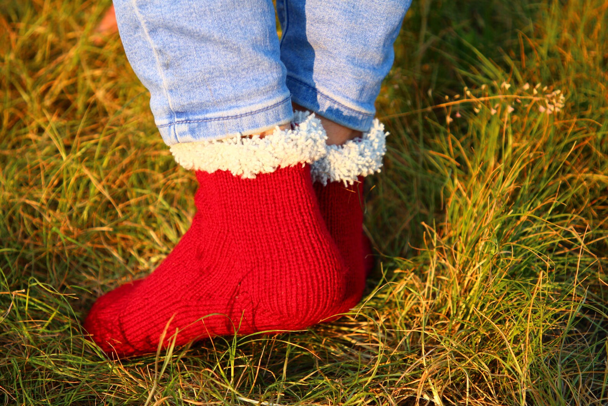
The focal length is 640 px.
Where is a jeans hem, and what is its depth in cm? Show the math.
Pixel: (227, 125)
Edge pixels: (162, 136), (292, 113)
Apparent span = √((292 − 162)² + (136 − 113)²) = 132 px
True span ≈ 12.0 cm
Depth = focal length × true span ÷ apparent span = 640 × 12.0 ÷ 132 = 58.2 cm
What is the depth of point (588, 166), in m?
0.759
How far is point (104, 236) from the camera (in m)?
0.839
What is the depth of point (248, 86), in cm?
56.2
